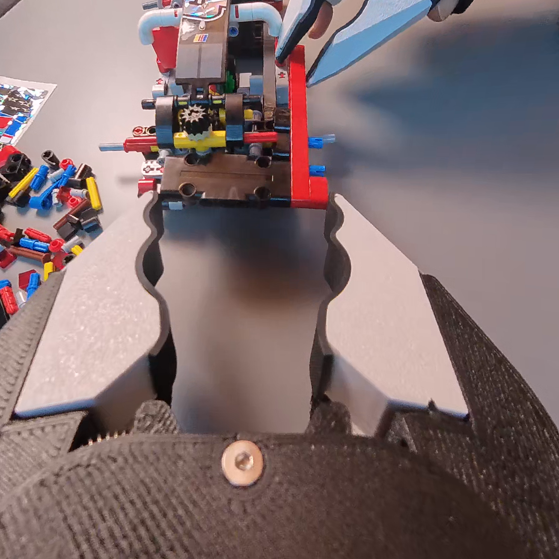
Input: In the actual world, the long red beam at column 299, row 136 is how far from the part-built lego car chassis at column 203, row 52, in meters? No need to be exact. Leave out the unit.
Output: 0.06
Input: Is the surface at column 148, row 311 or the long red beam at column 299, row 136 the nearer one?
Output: surface at column 148, row 311
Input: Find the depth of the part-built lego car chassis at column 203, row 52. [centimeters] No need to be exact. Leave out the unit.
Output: 14
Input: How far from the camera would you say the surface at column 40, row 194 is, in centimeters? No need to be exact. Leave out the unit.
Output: 19
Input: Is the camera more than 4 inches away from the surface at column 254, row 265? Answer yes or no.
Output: Yes.
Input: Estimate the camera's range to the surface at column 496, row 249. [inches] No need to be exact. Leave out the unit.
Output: 7
